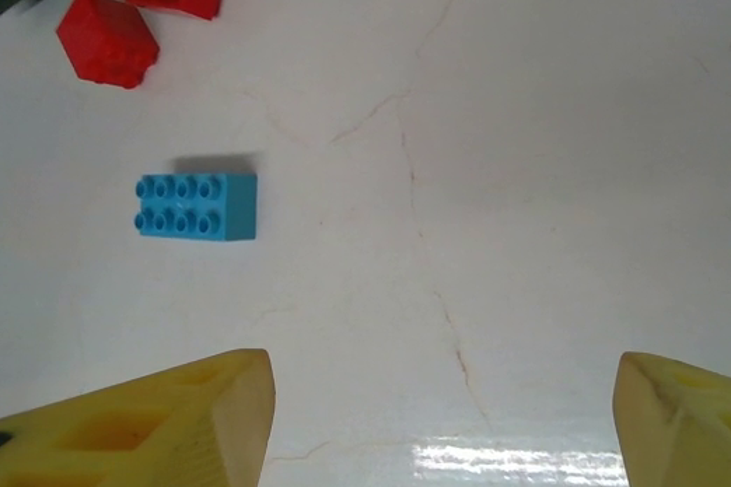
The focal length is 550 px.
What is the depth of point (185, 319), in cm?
28.7
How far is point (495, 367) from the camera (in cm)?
20.3
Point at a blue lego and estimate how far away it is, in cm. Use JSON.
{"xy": [205, 206], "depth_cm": 25.6}
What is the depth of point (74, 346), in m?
0.337
